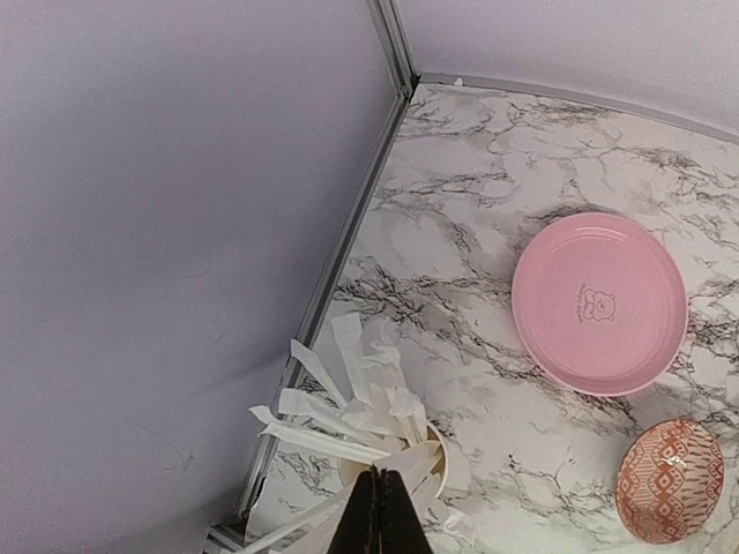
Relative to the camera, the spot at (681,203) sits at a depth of 15.0 inches.
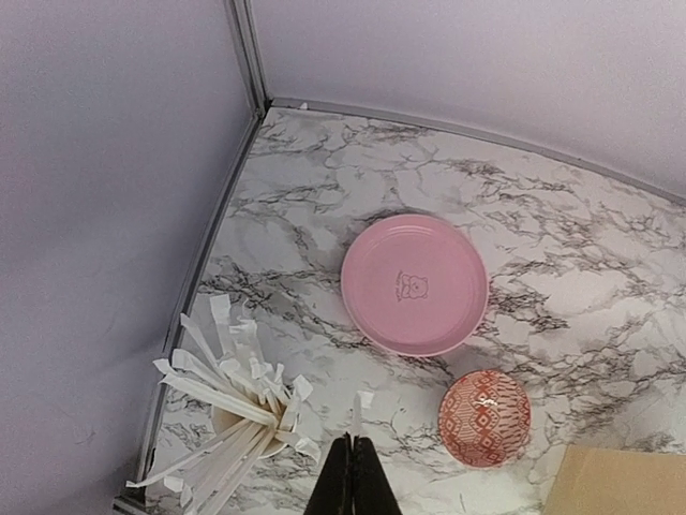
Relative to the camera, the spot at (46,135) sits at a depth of 9.0 inches.
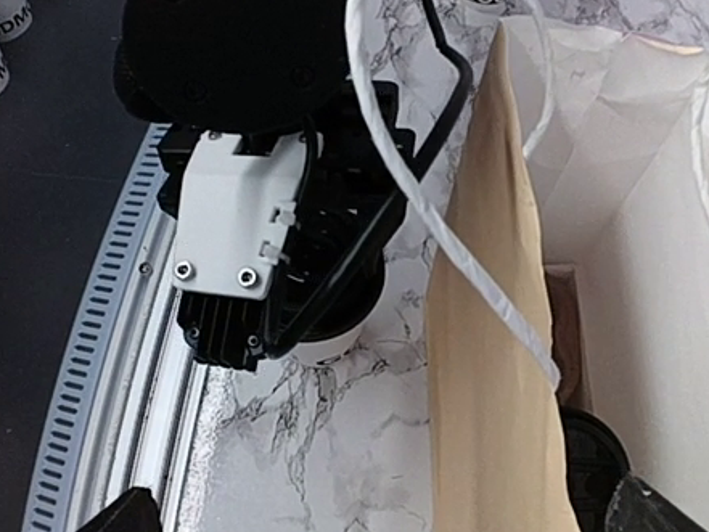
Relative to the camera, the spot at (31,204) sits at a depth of 18.8 inches.
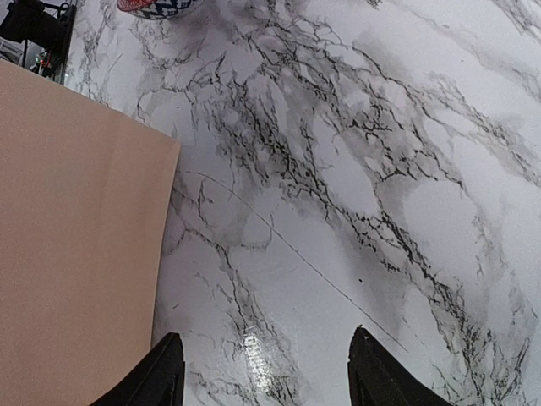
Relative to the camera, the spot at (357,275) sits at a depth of 6.3 inches.
